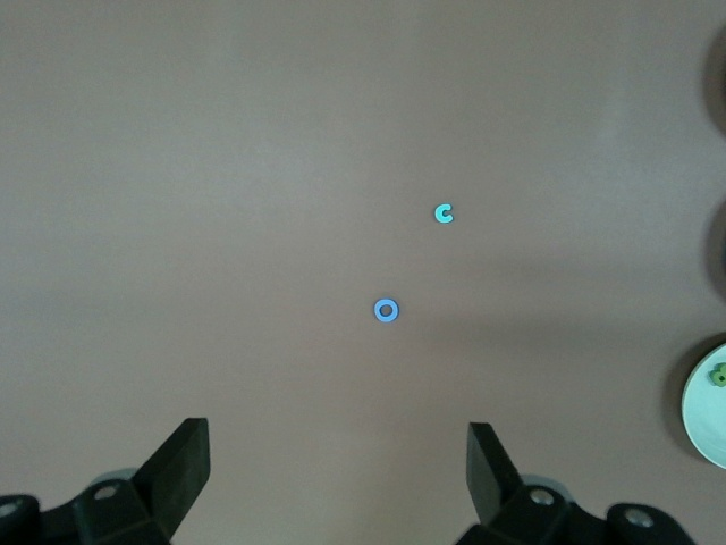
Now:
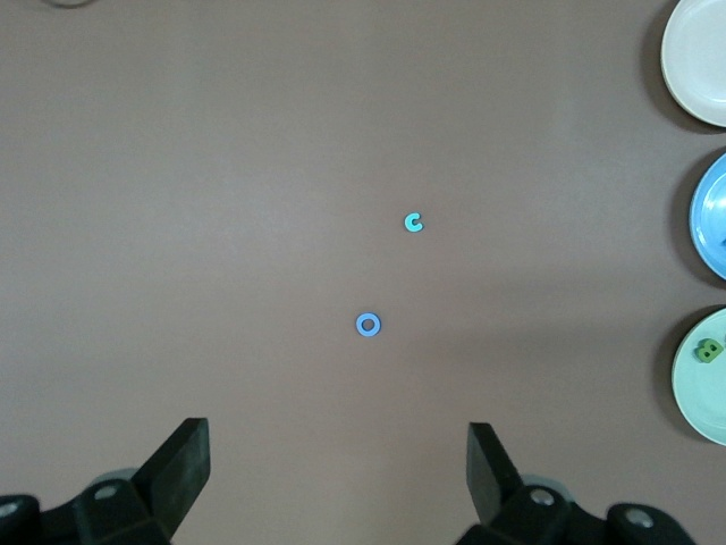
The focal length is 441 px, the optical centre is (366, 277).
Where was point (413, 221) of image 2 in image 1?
[444, 212]
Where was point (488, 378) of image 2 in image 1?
[498, 376]
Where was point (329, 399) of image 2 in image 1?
[340, 377]
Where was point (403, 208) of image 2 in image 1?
[435, 198]
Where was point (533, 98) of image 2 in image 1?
[585, 97]
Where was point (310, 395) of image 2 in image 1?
[321, 372]
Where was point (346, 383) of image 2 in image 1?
[358, 364]
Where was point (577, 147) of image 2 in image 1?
[623, 153]
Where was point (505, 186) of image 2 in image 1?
[542, 186]
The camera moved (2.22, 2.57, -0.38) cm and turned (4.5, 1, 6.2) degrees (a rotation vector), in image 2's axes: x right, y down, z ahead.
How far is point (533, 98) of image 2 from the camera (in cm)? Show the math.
Same point in image 1: (585, 97)
Lens distortion: small
With the camera's turn undone = (585, 97) rotated by (-4.5, -1, -6.2) degrees = (551, 116)
Shift in x = 551 - 533 = 18 px
Pixels from centre = 551 - 366 = 185 px
Depth = (focal length × move right - pixels from centre × move ahead) / shift = (441 × 2.22 - 185 × (-0.38)) / 18 = (979.02 - (-70.3)) / 18 = 1049.32 / 18 = 58.3 cm
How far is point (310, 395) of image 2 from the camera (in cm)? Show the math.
Same point in image 1: (321, 372)
Lens distortion: small
With the camera's turn undone = (321, 372) rotated by (-4.5, -1, -6.2) degrees = (325, 414)
Shift in y = 414 - 395 = 19 px
Pixels from centre = 414 - 277 = 137 px
Depth = (focal length × move down - pixels from centre × move ahead) / shift = (441 × 2.57 - 137 × (-0.38)) / 19 = (1133.37 - (-52.06)) / 19 = 1185.43 / 19 = 62.4 cm
